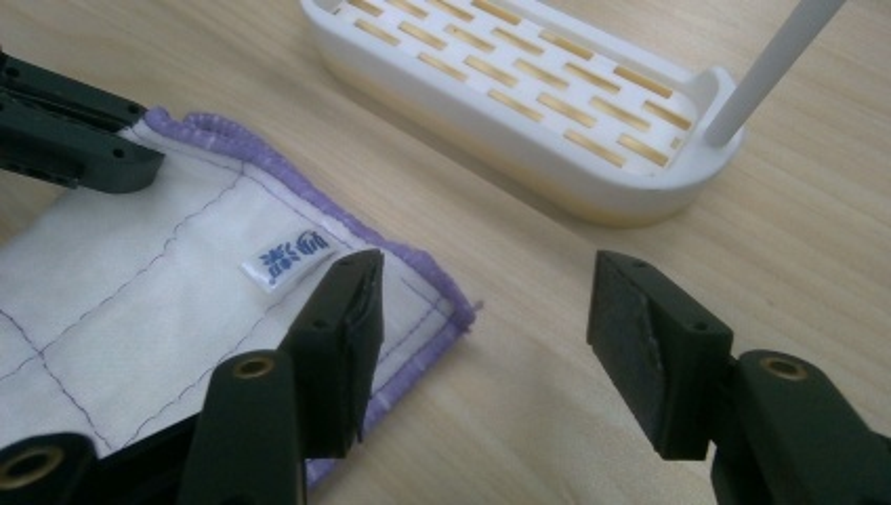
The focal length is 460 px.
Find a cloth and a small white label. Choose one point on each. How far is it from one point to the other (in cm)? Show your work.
Cloth: pixel (135, 304), depth ≈ 14.5 cm
Small white label: pixel (288, 257), depth ≈ 14.3 cm
Offset in the image plane ≈ 5.2 cm
Depth offset = 14.5 − 14.3 = 0.2 cm
Total distance = √(offset in the image plane² + depth offset²) = √(5.2² + 0.2²) = 5.2 cm
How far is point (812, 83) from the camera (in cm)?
17.6
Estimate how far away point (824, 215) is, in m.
0.154
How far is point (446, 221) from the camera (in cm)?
15.8
